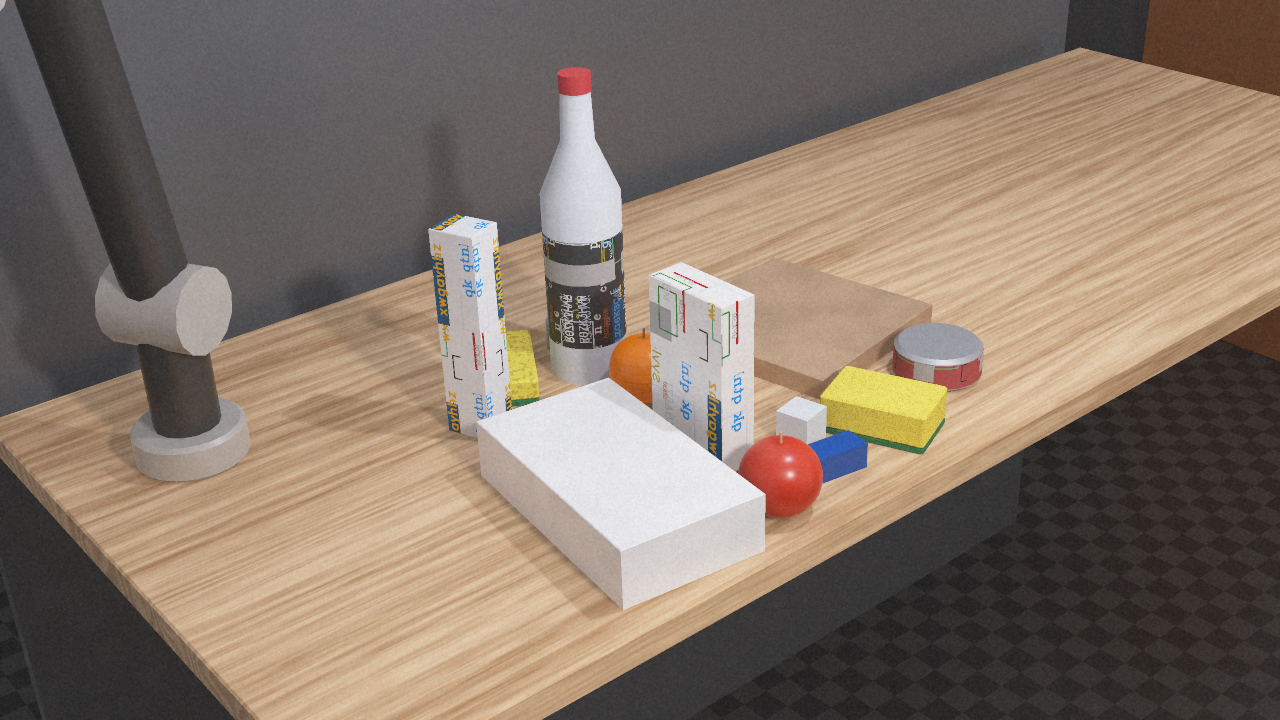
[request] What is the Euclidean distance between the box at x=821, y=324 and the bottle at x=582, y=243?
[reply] My estimate is 0.27m.
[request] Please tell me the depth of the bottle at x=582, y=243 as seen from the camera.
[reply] 1.41m or so.
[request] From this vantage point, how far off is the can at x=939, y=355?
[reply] Close to 1.44m.
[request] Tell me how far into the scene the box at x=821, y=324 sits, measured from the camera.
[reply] Close to 1.53m.
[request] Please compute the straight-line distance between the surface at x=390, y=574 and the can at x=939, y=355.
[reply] Straight line: 0.56m.
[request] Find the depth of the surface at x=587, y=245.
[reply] Depth: 1.41m.
